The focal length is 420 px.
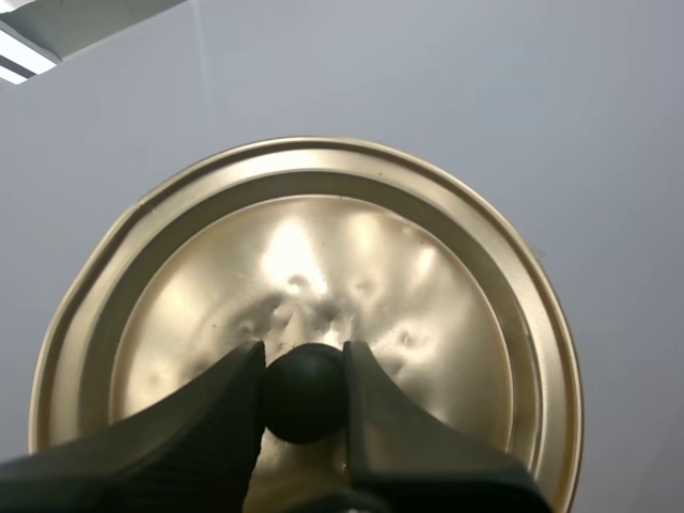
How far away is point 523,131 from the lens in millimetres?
241

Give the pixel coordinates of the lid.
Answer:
(428, 320)

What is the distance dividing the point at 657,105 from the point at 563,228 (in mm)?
95

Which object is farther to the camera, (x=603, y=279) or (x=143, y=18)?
(x=143, y=18)

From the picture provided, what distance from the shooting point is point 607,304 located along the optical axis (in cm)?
22.0

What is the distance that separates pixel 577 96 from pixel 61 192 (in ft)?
1.03

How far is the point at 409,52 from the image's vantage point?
0.26 meters

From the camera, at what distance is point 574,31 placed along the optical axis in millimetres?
253

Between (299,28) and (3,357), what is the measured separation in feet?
0.86

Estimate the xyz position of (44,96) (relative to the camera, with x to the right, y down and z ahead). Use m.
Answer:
(-0.197, -0.102, 0.265)

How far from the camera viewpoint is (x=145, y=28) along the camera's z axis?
274 mm

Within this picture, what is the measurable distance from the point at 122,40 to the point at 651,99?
0.33 metres

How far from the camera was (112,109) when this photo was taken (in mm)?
260

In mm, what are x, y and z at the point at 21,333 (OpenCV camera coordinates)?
(-186, 45, 233)

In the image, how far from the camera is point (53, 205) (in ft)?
0.81

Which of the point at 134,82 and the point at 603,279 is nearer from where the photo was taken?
the point at 603,279

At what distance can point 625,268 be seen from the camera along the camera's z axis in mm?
223
